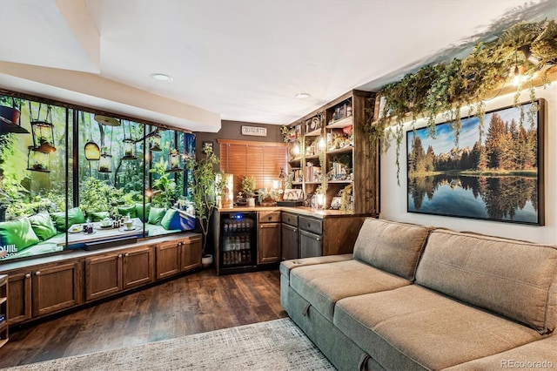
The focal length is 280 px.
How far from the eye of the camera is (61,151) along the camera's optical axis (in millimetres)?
3127

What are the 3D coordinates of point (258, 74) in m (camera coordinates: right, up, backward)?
(-0.21, 1.17, -2.93)

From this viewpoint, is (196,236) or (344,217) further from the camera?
(196,236)

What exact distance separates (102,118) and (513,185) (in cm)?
429

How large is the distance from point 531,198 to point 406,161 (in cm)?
119

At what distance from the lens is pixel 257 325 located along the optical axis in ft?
8.92

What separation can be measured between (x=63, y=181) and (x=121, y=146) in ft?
2.77

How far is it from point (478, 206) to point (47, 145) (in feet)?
14.0

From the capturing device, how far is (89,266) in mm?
3104

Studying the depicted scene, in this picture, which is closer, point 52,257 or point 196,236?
point 52,257

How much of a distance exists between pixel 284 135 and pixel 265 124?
403 mm

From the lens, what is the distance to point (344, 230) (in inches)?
134

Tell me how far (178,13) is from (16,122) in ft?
7.09

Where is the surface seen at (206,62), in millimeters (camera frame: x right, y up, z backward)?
(-678, 1163, -2635)

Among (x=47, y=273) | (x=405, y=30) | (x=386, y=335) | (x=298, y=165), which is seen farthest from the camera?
(x=298, y=165)

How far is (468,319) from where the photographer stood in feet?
5.41

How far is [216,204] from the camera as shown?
4520mm

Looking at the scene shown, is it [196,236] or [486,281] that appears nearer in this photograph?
[486,281]

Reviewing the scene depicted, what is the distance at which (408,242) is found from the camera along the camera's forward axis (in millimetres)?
2432

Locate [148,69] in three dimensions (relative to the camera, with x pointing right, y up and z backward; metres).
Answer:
(-1.30, 1.16, -2.78)

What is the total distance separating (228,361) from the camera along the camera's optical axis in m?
2.15

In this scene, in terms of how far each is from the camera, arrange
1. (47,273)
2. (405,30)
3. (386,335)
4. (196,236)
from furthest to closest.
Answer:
(196,236) > (47,273) > (405,30) > (386,335)

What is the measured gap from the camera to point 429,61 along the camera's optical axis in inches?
101
